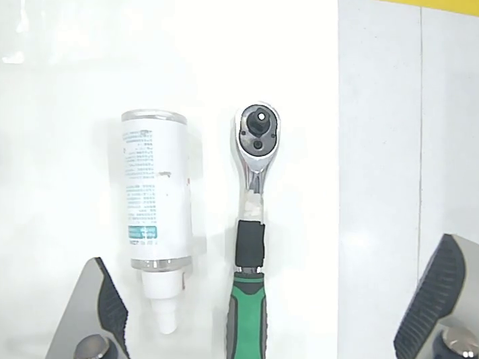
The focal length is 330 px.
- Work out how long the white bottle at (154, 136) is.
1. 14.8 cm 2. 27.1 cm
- 1
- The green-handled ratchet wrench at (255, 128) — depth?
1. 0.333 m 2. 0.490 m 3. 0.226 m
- 3
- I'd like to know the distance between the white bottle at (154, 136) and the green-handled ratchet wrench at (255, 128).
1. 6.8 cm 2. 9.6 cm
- 1
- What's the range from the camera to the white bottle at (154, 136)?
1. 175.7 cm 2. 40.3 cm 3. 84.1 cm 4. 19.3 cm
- 4
